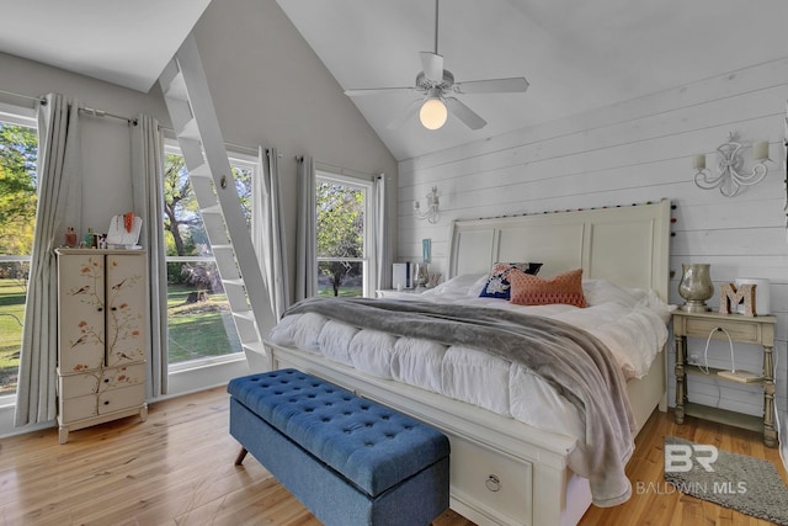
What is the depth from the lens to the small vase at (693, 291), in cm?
274.6
